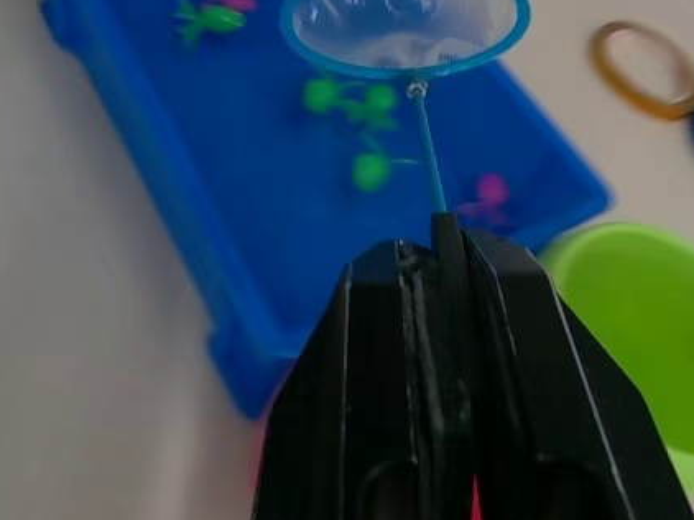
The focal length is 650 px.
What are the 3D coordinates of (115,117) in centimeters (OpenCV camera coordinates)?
(-11.5, -7.1, 32.7)

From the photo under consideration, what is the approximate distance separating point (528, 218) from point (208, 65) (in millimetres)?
200

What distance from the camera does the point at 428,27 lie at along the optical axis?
20.0 cm

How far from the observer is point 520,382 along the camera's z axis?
6.2 centimetres

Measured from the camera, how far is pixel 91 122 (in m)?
0.35

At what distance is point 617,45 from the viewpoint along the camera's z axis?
20.79 inches

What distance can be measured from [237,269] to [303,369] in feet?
0.61

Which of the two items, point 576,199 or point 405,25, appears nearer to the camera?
point 405,25

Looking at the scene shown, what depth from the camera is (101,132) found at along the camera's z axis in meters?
0.35

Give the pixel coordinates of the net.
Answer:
(405,9)

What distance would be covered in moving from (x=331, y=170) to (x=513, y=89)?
0.367 ft

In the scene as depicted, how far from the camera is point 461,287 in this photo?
0.08 metres

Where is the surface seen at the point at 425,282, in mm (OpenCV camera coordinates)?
(10, 3, 78)

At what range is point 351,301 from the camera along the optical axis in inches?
2.81

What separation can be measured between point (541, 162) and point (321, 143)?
123 millimetres

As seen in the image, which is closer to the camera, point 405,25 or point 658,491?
point 658,491

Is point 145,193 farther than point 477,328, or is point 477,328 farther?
point 145,193

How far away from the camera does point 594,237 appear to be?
0.929ft
